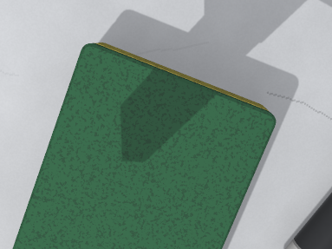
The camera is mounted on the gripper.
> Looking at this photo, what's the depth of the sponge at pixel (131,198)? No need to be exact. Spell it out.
Seven inches
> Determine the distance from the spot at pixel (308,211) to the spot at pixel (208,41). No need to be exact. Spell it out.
Three inches
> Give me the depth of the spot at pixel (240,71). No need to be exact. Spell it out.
Seven inches
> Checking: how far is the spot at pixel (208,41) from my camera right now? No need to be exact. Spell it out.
Seven inches
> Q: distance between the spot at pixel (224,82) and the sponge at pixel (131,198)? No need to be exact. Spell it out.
Two inches
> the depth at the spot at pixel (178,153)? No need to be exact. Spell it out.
Seven inches
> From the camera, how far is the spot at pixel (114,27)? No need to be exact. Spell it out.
Seven inches
